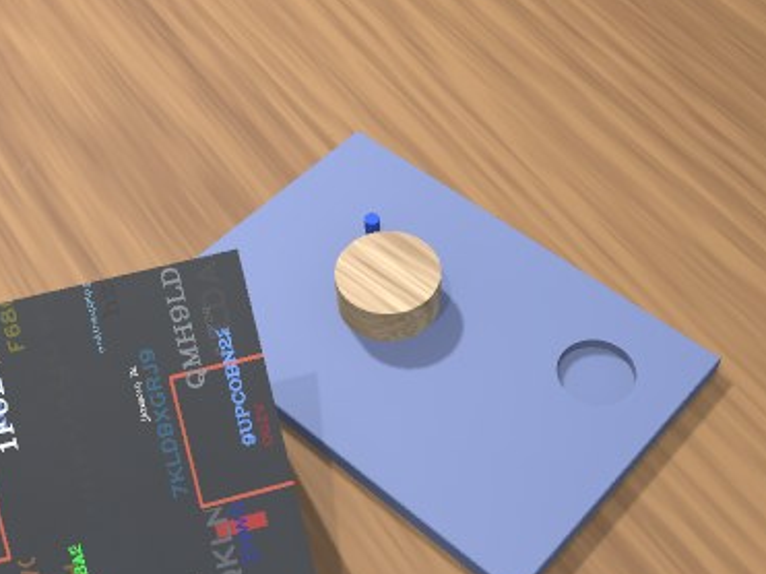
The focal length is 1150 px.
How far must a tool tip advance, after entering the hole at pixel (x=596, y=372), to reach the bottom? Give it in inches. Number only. 0.2
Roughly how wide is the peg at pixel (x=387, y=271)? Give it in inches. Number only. 1.7
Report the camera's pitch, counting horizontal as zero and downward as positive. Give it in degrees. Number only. 52
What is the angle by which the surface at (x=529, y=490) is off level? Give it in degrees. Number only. 0
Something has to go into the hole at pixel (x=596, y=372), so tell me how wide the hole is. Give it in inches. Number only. 1.2
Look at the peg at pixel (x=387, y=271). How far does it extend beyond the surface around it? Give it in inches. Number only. 0.7
